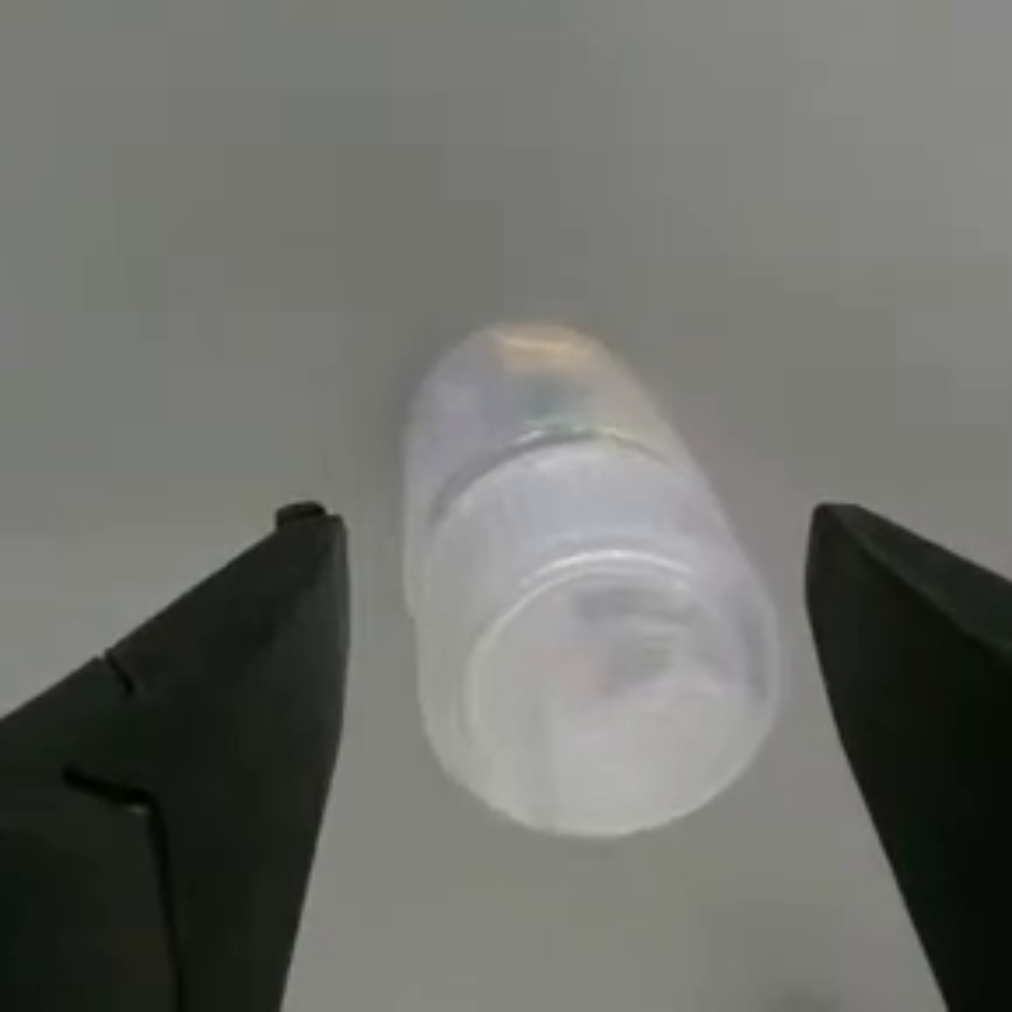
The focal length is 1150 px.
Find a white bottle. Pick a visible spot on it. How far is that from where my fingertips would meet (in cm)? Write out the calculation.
Where the fingertips would meet: pixel (606, 566), depth ≈ 10.9 cm
White bottle: pixel (593, 614), depth ≈ 9.4 cm
Forward = object depth − fingertip depth = 9.4 − 10.9 = -1.5 cm
Right of the fingertips ≈ -0.2 cm
Down from the fingertips ≈ 0.2 cm
Total distance = √(forward² + right² + down²) = √((-1.5)² + (-0.2)² + 0.2²) = 1.5 cm
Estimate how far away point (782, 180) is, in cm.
14.3
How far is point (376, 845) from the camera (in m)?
0.169
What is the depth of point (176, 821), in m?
0.064
